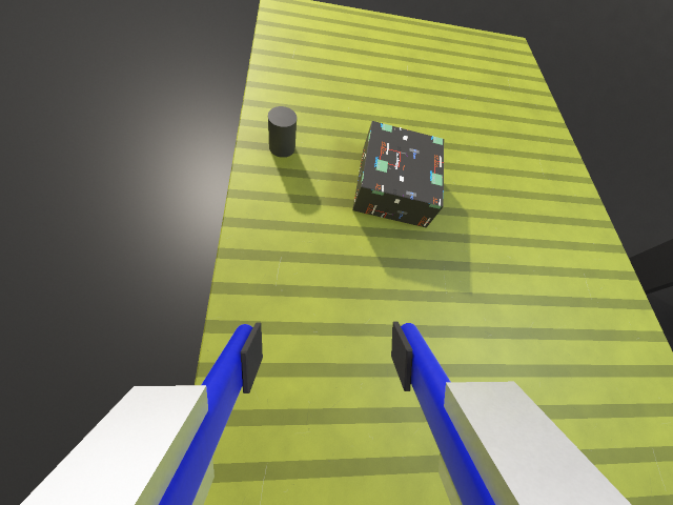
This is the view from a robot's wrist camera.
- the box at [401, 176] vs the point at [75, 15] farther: the point at [75, 15]
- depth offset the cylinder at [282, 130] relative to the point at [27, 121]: -0.98 m
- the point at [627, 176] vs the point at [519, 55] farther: the point at [627, 176]
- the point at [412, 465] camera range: 0.34 m
